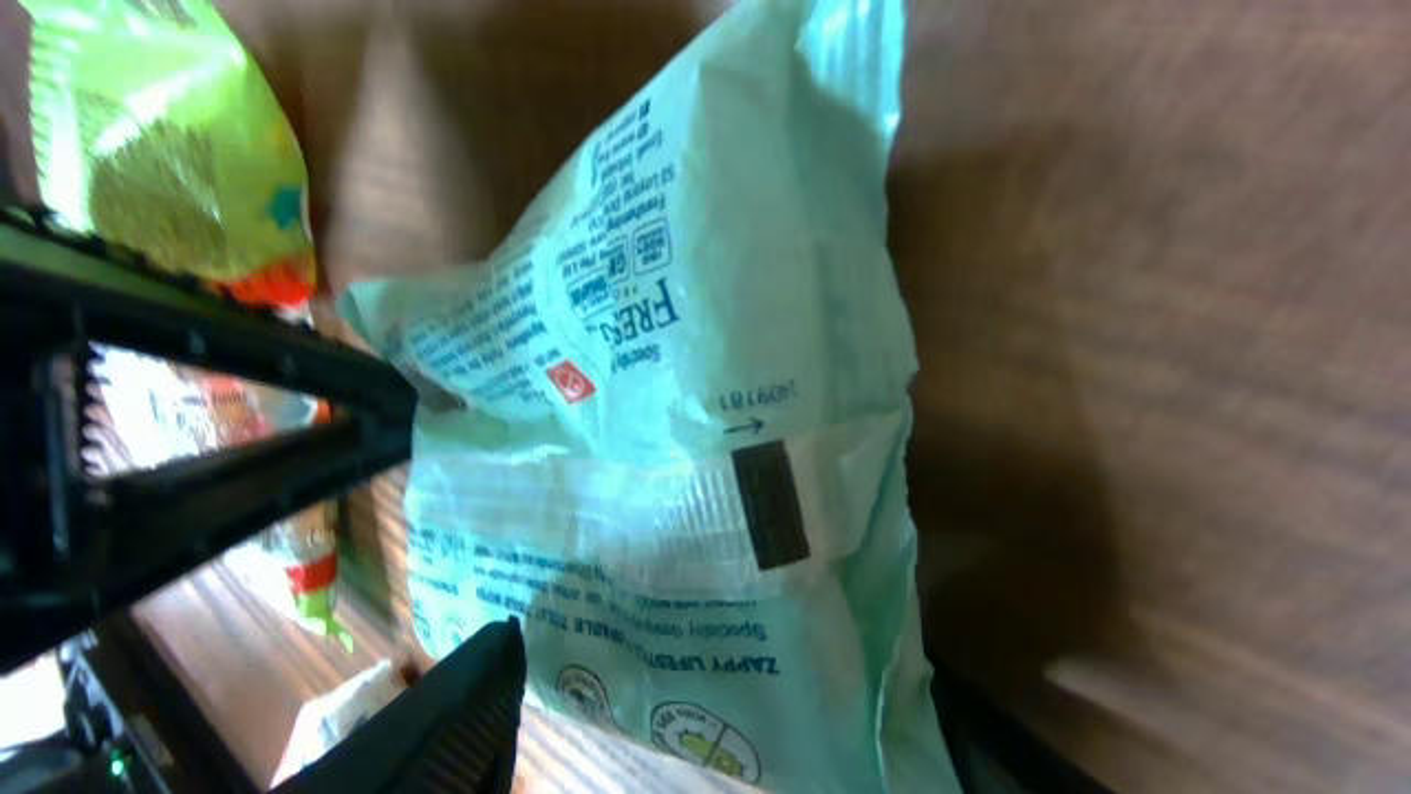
Where would the dark rectangle be in the camera's coordinate system (x right, y down, z forward)? Give x, y, z in mm. Answer: (7, 7, 76)
What is the position of the packet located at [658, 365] in mm, measured from the camera along the axes x right, y down, z forward? Answer: (-5, -3, 83)
